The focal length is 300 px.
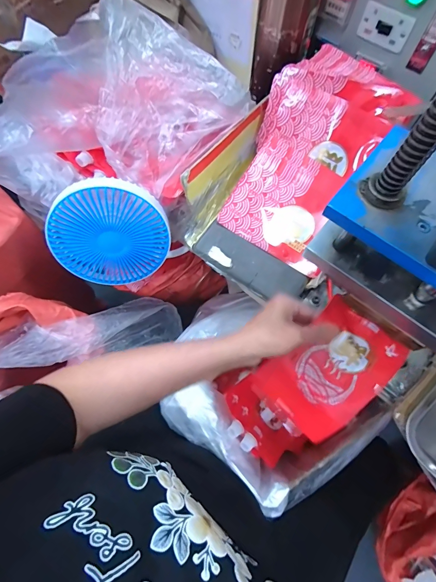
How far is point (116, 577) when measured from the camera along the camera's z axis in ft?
0.603

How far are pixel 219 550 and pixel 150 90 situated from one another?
51.4 centimetres

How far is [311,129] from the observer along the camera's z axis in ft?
1.503

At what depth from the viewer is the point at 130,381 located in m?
0.315

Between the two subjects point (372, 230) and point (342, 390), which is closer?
point (372, 230)

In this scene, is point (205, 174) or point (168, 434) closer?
point (205, 174)

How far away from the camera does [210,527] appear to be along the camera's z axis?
0.241m

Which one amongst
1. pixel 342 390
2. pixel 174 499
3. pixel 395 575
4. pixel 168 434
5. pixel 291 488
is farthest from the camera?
pixel 395 575

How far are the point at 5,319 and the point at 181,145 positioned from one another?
0.409 meters

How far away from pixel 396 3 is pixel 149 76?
1.177 ft

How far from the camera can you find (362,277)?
0.307 metres

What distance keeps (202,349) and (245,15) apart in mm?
594

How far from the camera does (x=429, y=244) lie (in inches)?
8.83

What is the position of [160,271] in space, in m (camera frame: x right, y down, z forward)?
(-0.134, -0.047, 0.692)

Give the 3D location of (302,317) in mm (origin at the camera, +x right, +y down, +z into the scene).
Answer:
(104, 32, 368)

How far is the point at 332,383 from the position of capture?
0.367 meters

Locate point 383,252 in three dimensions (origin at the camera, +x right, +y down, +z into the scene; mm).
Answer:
(127, -30, 230)

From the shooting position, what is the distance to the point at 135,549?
0.199 m

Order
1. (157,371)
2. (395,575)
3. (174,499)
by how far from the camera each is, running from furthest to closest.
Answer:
(395,575) > (157,371) > (174,499)

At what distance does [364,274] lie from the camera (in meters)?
0.306

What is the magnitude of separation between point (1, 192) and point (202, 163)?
33.9 centimetres

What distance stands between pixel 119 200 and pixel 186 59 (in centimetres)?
22.9

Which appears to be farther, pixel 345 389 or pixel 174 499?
pixel 345 389
